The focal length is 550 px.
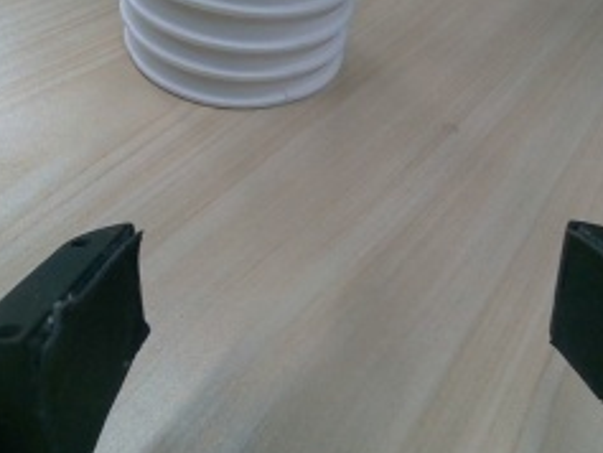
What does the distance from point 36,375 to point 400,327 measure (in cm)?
10.5

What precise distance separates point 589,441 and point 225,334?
9.5 centimetres

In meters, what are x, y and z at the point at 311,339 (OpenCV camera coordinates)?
(0.003, 0.029, 0.144)

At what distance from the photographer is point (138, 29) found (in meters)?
0.190

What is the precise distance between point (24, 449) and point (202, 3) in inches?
5.38

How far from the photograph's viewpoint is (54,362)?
66mm

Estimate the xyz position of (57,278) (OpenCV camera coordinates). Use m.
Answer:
(-0.034, 0.007, 0.076)

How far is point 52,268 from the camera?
79mm

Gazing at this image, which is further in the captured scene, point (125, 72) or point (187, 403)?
point (125, 72)

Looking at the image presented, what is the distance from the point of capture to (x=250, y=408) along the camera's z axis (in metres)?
0.131

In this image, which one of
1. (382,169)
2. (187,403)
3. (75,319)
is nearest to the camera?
(75,319)

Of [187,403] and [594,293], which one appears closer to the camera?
[594,293]

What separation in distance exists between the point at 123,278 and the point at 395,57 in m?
0.181

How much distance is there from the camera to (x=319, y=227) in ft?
0.553

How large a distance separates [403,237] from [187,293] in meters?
0.068

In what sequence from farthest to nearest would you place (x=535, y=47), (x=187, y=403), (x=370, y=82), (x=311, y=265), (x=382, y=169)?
(x=535, y=47)
(x=370, y=82)
(x=382, y=169)
(x=311, y=265)
(x=187, y=403)

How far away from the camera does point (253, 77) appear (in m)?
0.186

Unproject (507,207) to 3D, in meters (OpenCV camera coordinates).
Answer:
(0.070, -0.006, 0.187)

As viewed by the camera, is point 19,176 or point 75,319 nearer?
point 75,319

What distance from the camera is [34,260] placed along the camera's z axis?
0.146 m

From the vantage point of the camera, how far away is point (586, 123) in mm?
225

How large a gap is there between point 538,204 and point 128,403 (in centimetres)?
14.5

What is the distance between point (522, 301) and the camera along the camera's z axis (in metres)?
0.163
